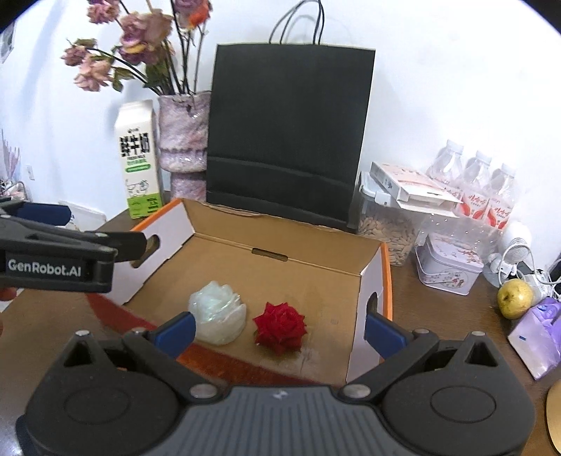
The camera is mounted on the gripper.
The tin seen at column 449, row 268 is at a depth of 349 millimeters.
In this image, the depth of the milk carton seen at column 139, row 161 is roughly 412 millimeters.
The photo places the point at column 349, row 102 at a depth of 295 millimeters.
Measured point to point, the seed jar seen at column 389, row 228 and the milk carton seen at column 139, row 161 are 454 millimeters apart.
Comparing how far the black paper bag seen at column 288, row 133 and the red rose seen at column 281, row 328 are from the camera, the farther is the black paper bag.
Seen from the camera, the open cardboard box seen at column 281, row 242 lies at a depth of 390 millimeters.
